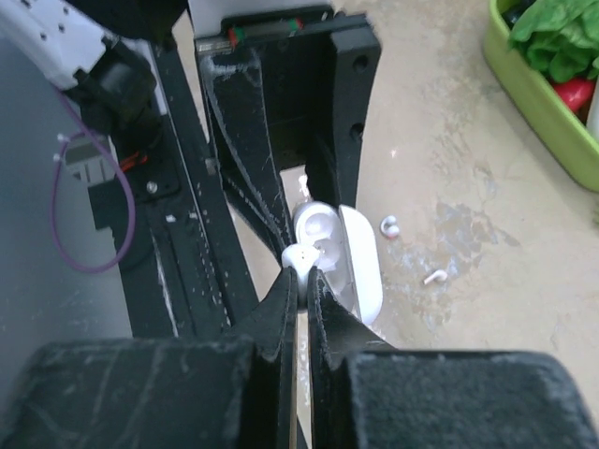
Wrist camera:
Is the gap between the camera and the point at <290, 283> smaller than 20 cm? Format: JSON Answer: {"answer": true}
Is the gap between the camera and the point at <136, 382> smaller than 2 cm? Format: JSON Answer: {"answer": false}
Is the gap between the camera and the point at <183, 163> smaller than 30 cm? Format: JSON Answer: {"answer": false}
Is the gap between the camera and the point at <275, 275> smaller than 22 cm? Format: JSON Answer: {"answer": false}
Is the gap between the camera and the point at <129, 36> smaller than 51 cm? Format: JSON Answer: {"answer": true}
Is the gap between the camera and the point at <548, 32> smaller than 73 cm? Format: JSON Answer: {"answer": true}
